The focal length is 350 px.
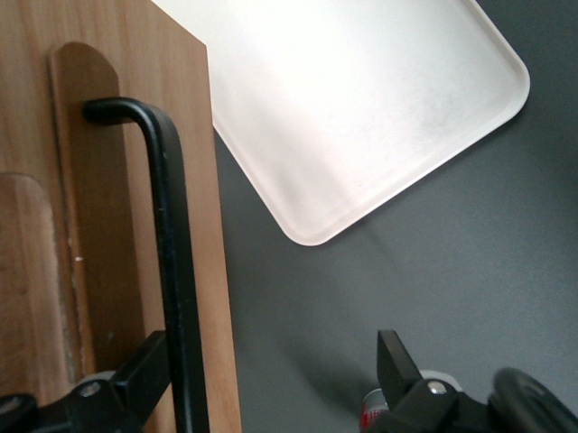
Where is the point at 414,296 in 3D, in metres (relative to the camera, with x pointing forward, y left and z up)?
(0.357, -0.124, -0.082)

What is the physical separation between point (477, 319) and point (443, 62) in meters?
0.25

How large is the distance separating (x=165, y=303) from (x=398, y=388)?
0.08 metres

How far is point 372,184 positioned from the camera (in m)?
0.36

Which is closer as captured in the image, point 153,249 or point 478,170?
point 153,249

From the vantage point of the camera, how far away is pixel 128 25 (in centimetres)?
17.2

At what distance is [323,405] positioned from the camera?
1.292ft

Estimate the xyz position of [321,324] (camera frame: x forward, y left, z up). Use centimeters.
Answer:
(38.6, -3.1, -12.0)

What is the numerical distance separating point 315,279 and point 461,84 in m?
0.24

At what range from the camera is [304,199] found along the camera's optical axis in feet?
1.23

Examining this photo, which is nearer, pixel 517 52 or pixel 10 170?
pixel 10 170

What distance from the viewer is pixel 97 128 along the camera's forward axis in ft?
0.47

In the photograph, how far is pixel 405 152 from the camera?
0.34m

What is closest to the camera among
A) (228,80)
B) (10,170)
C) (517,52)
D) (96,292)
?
(10,170)

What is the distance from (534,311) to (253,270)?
28.7cm

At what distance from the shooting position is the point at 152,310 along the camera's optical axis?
16.5 centimetres

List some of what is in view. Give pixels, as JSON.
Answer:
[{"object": "long black wire handle", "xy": [176, 270]}]

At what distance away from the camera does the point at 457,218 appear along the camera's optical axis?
1.113ft
